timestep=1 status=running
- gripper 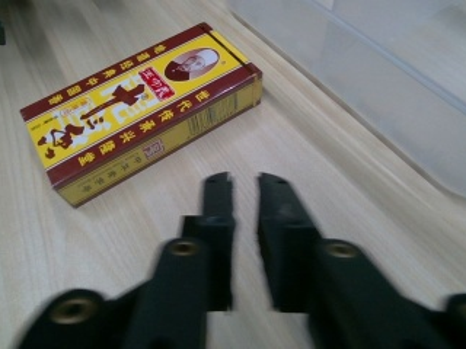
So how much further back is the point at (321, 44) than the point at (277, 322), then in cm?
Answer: 3.6 cm
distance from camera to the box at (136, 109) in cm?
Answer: 16.0 cm
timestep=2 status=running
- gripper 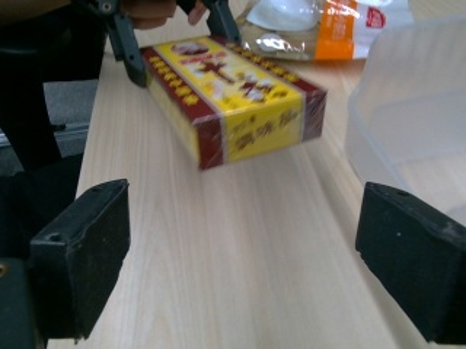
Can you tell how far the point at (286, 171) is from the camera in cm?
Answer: 26.0 cm
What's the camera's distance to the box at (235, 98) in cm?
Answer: 14.3 cm
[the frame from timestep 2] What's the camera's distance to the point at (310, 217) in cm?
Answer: 23.1 cm
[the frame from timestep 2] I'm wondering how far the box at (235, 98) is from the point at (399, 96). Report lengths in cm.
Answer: 16.2 cm
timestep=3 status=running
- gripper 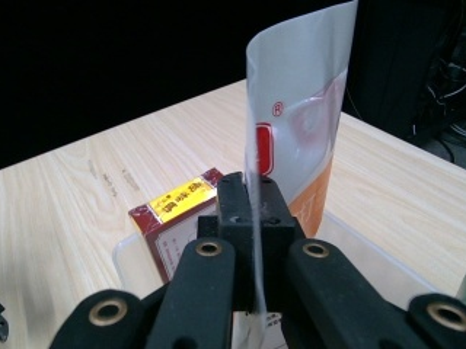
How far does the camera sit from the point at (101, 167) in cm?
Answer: 41.2 cm
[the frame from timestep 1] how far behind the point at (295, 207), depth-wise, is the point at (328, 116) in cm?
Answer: 10.4 cm
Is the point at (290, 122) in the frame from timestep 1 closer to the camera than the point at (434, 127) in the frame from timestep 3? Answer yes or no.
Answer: yes
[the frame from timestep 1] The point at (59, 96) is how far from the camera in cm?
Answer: 16.6 cm
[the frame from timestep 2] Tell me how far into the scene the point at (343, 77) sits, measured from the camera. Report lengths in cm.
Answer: 33.3 cm
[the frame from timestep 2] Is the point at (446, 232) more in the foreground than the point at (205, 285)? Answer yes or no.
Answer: yes
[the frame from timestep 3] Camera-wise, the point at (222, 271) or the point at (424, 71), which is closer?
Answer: the point at (222, 271)
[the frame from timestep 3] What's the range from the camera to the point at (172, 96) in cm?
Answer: 83.9 cm
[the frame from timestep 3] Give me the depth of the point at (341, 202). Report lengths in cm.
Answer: 34.1 cm
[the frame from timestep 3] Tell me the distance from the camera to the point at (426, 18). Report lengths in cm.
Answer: 112.5 cm
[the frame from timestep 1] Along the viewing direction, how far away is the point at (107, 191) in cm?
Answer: 16.4 cm
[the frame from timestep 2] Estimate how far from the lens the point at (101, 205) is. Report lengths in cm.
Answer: 7.6 cm
